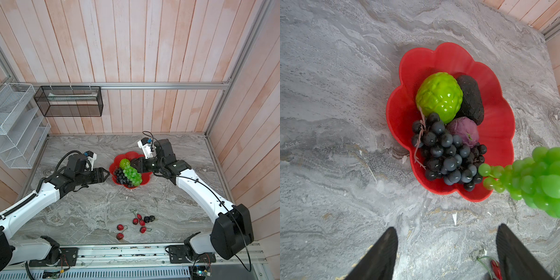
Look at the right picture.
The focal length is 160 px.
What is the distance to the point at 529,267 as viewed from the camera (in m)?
0.05

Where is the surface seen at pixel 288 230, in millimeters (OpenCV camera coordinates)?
(-142, 94, 197)

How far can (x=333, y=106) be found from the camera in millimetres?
239

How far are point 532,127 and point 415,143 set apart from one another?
15.34 inches

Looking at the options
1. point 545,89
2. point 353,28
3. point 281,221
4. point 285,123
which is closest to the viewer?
point 281,221

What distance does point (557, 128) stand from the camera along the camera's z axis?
462 millimetres

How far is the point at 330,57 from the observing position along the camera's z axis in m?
0.25

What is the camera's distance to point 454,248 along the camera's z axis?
0.26 m

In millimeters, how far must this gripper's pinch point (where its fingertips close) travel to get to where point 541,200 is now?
88

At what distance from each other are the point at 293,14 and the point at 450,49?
221 millimetres

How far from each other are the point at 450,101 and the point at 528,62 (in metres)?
0.43

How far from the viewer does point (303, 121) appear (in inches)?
8.82

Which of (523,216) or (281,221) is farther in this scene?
(523,216)

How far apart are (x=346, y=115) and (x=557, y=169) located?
0.839 ft

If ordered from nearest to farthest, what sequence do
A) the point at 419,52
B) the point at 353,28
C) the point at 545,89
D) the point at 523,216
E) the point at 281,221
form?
1. the point at 281,221
2. the point at 419,52
3. the point at 353,28
4. the point at 523,216
5. the point at 545,89

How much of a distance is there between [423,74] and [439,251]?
273mm

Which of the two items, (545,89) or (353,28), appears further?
(545,89)

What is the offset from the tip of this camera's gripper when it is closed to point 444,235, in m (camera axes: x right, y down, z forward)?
(0.026, 0.096, 0.163)

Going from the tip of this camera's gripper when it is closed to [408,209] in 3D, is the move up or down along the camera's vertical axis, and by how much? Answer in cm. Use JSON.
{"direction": "down", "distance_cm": 4.6}

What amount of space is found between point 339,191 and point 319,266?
0.08 m

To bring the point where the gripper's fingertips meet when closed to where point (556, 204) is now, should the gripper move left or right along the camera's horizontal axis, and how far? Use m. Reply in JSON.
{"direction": "right", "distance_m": 0.089}

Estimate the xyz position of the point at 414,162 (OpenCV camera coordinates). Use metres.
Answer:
(-0.006, 0.028, 0.210)

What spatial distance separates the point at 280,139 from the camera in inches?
8.38

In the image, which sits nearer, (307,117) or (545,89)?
(307,117)

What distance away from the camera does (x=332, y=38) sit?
258 mm

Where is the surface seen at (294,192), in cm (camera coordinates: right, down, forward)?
(-14.0, 5.7, 20.6)

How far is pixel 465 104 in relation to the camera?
0.877ft
